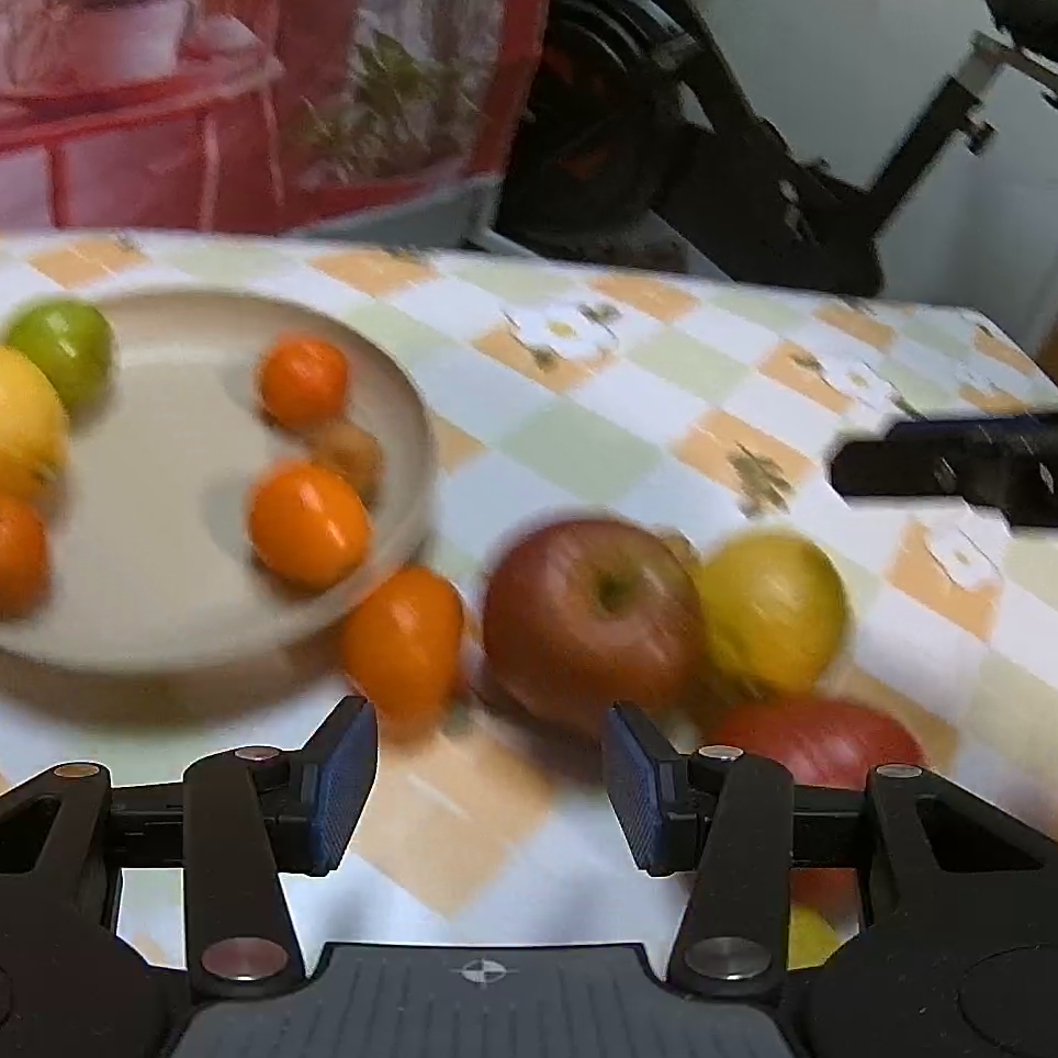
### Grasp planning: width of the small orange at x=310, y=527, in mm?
Looks like 40 millimeters.

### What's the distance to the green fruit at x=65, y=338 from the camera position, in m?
0.274 meters from the camera.

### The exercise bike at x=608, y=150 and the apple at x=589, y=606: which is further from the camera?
Probably the exercise bike.

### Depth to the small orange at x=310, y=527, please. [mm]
244 millimeters, roughly.

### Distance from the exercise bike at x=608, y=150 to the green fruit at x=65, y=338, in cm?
Somewhere around 121.2 centimeters.

